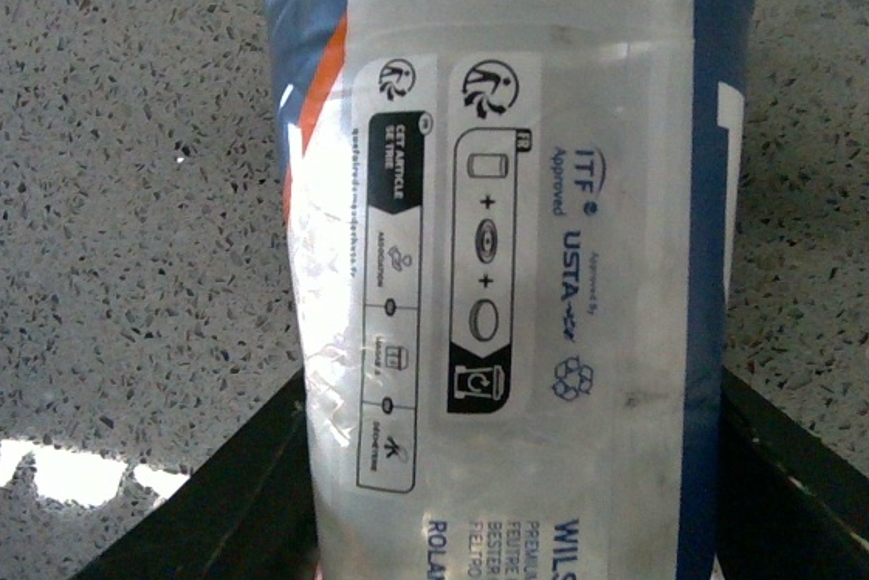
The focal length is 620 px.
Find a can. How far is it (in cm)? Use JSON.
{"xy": [508, 37], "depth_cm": 6.6}
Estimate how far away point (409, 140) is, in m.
0.067
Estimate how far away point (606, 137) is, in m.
0.067
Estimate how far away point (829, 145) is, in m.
0.124
